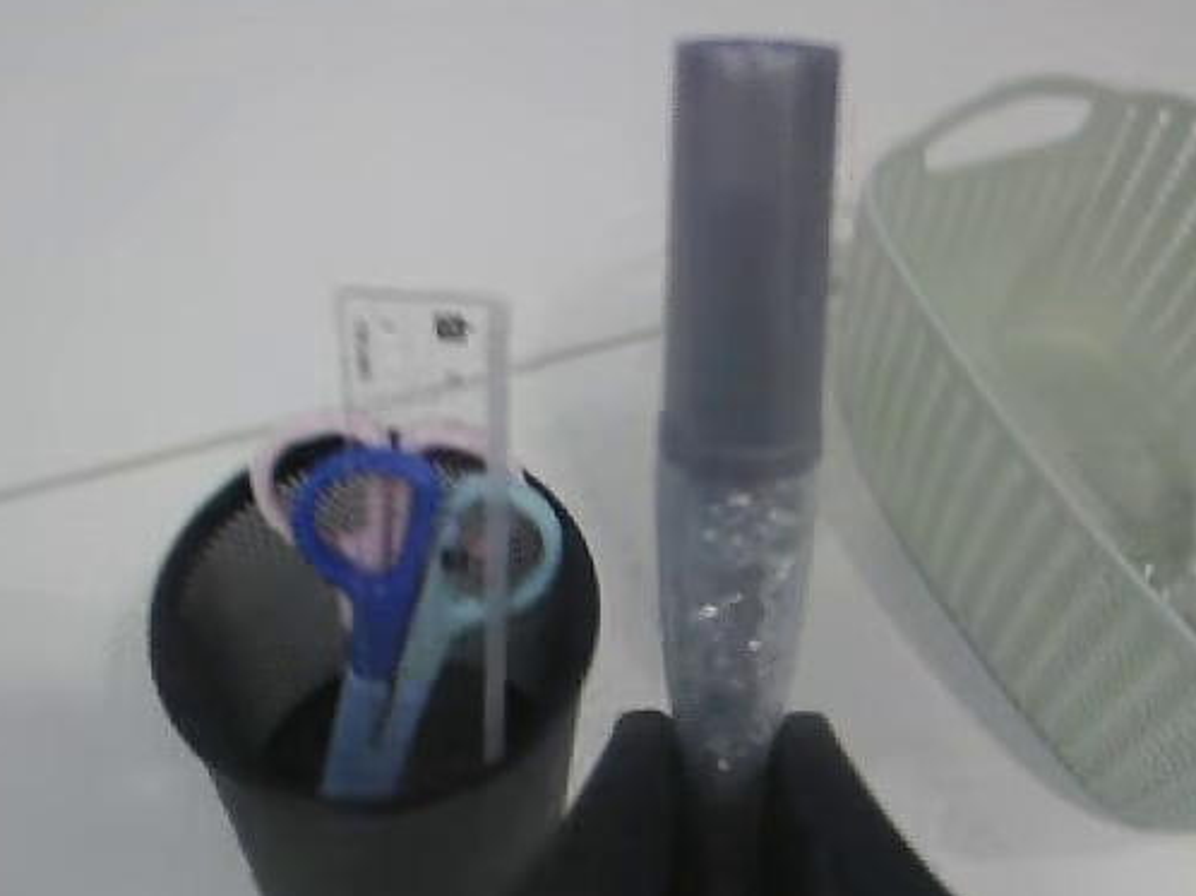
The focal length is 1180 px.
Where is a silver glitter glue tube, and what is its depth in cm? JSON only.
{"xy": [755, 106], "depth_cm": 8.3}
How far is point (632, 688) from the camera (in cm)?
33.8
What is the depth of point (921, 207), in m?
0.372
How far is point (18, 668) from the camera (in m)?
0.313
